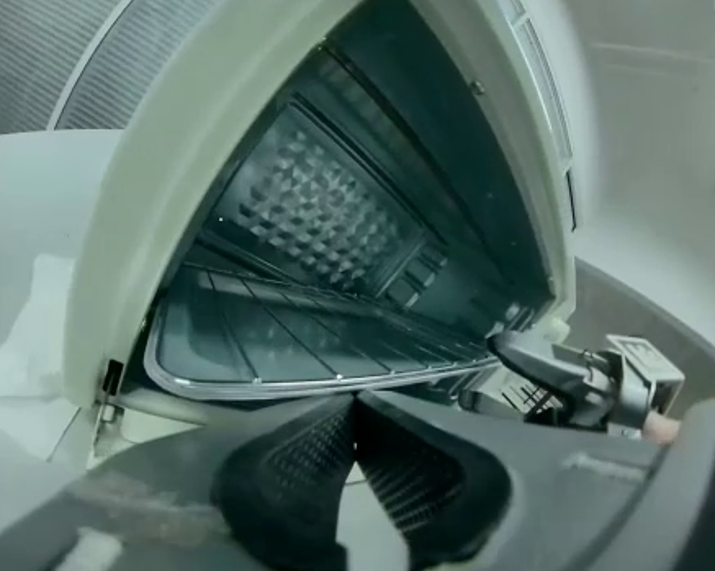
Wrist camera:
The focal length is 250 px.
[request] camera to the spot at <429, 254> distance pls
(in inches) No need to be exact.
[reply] 15
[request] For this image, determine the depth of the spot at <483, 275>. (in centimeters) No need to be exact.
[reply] 31
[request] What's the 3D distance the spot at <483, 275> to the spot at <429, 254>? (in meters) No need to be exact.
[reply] 0.10
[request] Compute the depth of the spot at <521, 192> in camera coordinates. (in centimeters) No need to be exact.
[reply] 13
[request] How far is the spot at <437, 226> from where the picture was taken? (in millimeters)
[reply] 342
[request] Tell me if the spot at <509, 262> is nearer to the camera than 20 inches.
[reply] yes
